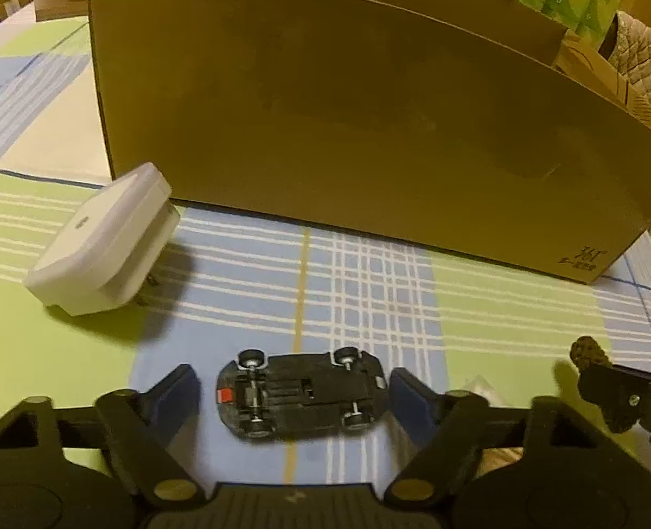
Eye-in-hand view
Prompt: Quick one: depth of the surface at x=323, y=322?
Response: Approximately 19.1 cm.

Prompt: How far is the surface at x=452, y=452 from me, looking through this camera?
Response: Approximately 7.2 cm.

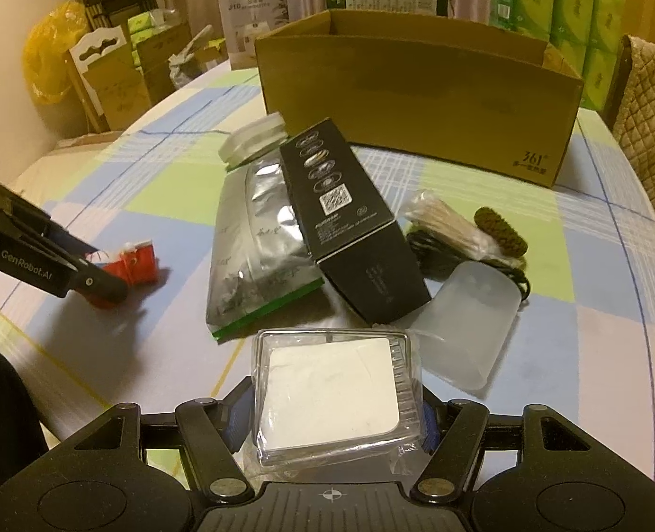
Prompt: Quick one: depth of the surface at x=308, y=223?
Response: Approximately 18.3 cm.

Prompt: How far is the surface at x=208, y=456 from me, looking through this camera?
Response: Approximately 6.4 cm.

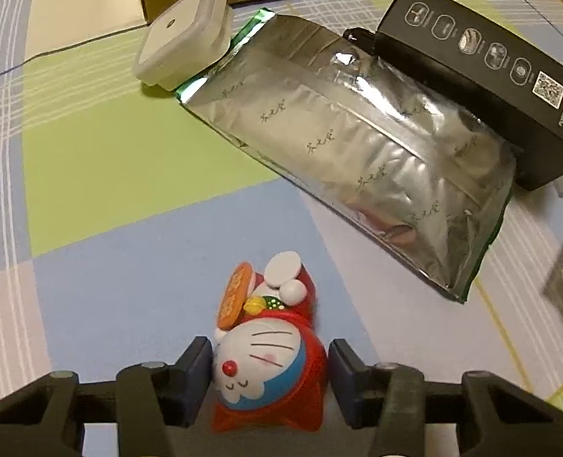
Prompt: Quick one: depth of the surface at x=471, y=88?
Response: Approximately 18.2 cm.

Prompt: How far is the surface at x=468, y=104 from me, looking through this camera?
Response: Approximately 19.1 cm.

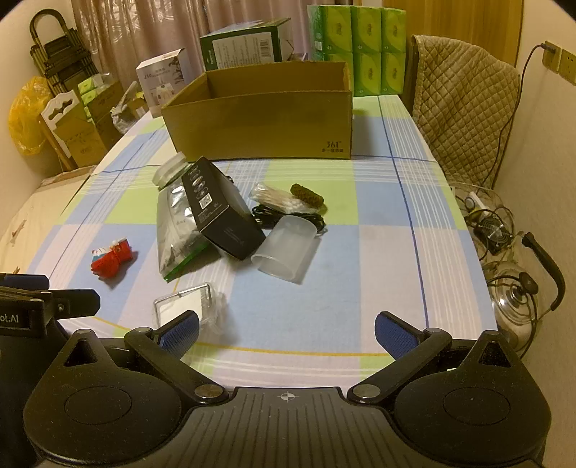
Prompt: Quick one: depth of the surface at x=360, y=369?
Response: Approximately 23.5 cm.

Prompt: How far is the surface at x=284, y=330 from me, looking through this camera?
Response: Approximately 26.9 cm.

